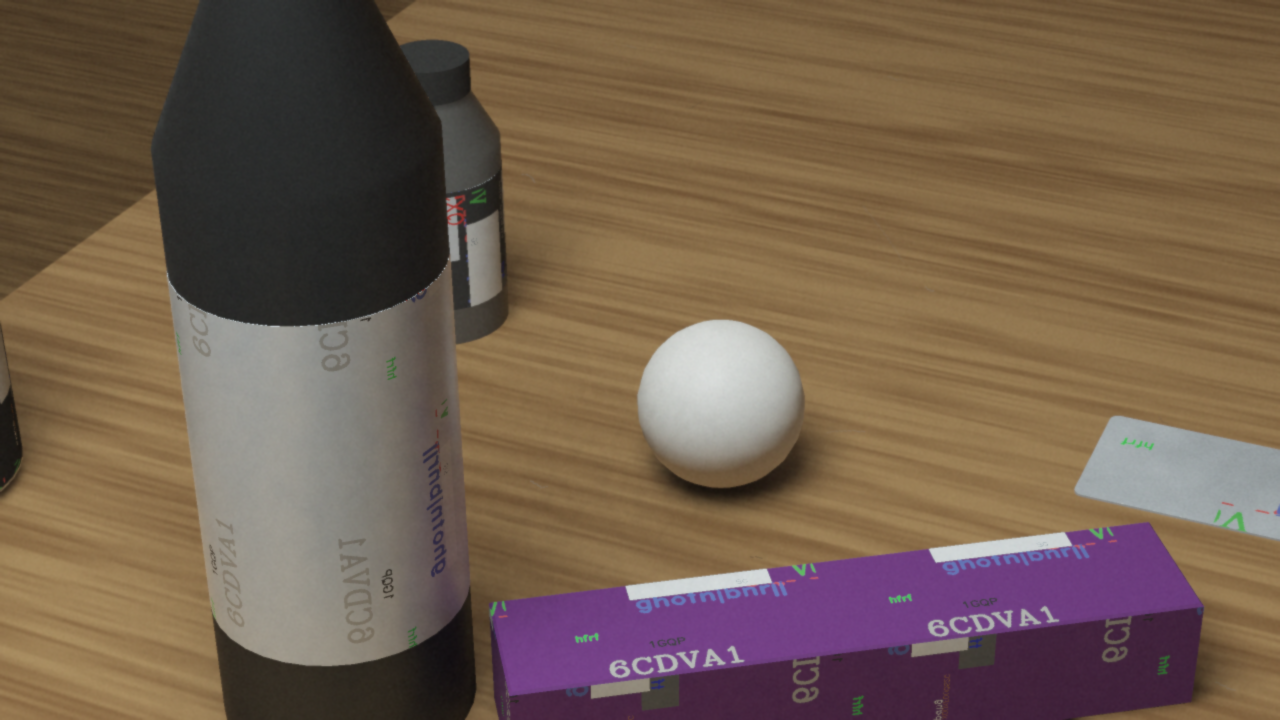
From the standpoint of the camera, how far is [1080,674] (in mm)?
691

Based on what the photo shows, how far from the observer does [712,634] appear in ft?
2.221

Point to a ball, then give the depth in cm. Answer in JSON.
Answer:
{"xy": [721, 403], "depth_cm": 77.2}

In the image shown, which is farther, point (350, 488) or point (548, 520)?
point (548, 520)

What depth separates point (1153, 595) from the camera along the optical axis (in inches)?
27.17

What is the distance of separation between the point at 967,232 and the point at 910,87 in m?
0.143

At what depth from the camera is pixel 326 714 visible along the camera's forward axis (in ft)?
2.203

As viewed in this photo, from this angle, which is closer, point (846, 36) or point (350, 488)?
point (350, 488)

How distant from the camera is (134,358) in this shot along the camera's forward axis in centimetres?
88.6

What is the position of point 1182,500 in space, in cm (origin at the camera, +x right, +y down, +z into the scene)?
(18.3, 4.7, 79.6)

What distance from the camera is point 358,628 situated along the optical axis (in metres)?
0.657

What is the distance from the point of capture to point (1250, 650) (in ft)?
2.385

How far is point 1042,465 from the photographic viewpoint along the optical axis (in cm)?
81.7

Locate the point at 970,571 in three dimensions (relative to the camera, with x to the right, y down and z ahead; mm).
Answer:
(98, 63, 701)

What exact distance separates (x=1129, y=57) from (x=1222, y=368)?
283 millimetres

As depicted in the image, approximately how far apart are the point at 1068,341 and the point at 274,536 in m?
0.363

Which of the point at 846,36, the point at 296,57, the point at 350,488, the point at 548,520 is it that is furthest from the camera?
the point at 846,36

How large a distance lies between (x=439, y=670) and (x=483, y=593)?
77 millimetres
